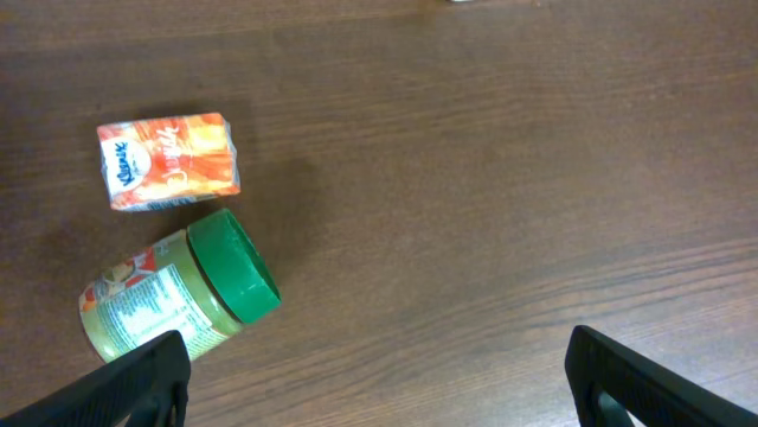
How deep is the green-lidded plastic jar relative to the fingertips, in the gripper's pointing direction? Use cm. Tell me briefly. 8.4 centimetres or so.
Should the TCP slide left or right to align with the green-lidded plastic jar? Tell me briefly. Hmm, left.
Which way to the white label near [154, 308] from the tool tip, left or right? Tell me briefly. I'd say left.
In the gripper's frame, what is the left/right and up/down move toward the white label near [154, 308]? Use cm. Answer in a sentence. It's 10.9 centimetres to the left and 5.0 centimetres down in the gripper's frame.
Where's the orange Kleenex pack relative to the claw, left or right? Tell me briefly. Left, judging by the image.
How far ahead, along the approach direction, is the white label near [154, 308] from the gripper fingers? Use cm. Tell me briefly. Roughly 7.5 centimetres ahead of the tips.
